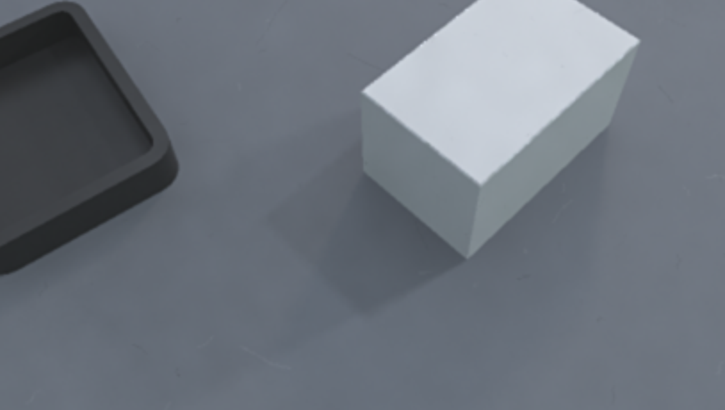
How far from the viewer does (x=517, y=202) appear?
406mm

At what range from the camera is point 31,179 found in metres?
0.430

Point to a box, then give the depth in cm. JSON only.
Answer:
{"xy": [494, 107], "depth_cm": 36.7}

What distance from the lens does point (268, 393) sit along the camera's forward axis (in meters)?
0.374

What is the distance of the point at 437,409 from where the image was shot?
0.369 meters

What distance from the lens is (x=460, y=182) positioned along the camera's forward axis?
0.358 meters

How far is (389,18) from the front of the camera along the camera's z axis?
485 millimetres

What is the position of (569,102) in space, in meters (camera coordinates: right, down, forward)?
(0.091, -0.046, 0.367)

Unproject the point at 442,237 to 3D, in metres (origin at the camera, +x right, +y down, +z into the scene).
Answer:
(0.039, 0.016, 0.410)

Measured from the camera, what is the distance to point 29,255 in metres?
0.404

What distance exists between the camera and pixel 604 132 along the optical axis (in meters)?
0.441
